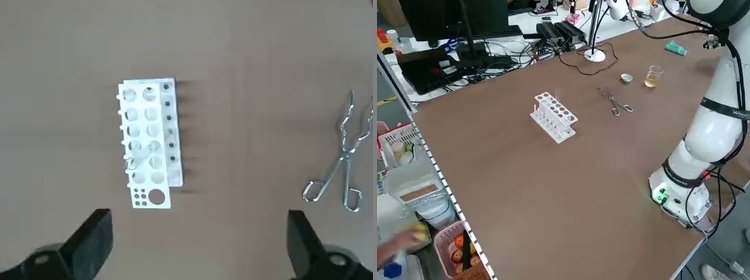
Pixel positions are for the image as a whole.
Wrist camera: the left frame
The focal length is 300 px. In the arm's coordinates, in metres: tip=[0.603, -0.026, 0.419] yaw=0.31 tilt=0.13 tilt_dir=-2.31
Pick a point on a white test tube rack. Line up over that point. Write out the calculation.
White test tube rack: at (149, 142)
Where the gripper would land: (241, 101)
Offset right in the picture: about -0.150 m
Offset up in the picture: about -0.057 m
Picture right, in the arm's axes = (cos(yaw), sin(yaw)) = (cos(0.31), sin(0.31)) = (0.952, 0.305)
Picture up, in the arm's axes = (-sin(yaw), cos(yaw)) = (-0.305, 0.952)
Move = offset right * picture right + offset up * picture up = -0.150 * (0.952, 0.305) + (-0.057) * (-0.305, 0.952) = (-0.125, -0.100) m
New position = tip + move = (0.603, -0.026) + (-0.125, -0.100) = (0.478, -0.126) m
Length of the move = sqrt((-0.125)^2 + (-0.100)^2) = 0.160 m
Already lined up (within 0.02 m)? 0.160 >= 0.02, so no
